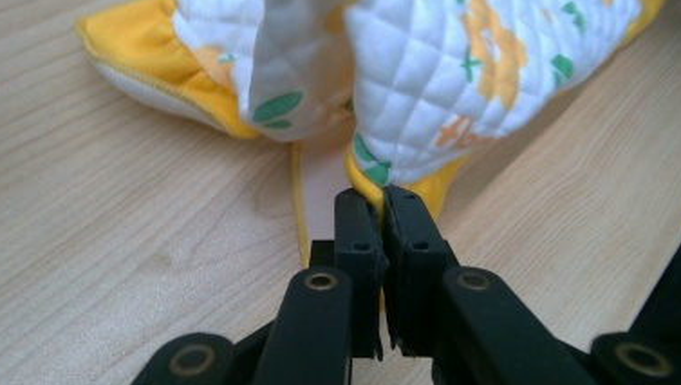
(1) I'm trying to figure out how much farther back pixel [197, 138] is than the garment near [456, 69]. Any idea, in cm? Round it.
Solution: The distance from the camera to pixel [197, 138] exceeds that to the garment near [456, 69] by 5 centimeters.
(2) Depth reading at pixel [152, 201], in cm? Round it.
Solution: Measured from the camera, pixel [152, 201] is 13 centimeters away.
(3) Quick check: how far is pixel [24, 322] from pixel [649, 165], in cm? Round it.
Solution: The Euclidean distance from pixel [24, 322] to pixel [649, 165] measures 26 centimeters.
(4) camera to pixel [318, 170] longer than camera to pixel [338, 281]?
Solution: Yes
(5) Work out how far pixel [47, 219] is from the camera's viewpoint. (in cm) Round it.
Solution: The distance between the lens and pixel [47, 219] is 12 centimeters.
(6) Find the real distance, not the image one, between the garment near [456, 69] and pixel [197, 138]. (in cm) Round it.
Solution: As the crow flies, the garment near [456, 69] to pixel [197, 138] is 10 centimeters.
